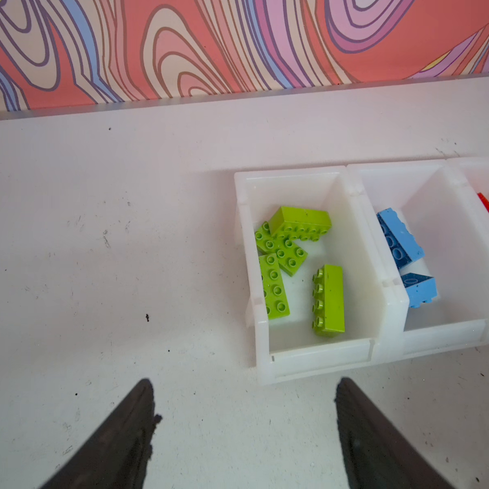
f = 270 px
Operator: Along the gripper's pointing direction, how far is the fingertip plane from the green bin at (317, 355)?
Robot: About 10.9cm
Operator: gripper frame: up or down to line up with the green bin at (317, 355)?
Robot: Down
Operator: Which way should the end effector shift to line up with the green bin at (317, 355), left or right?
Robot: Right
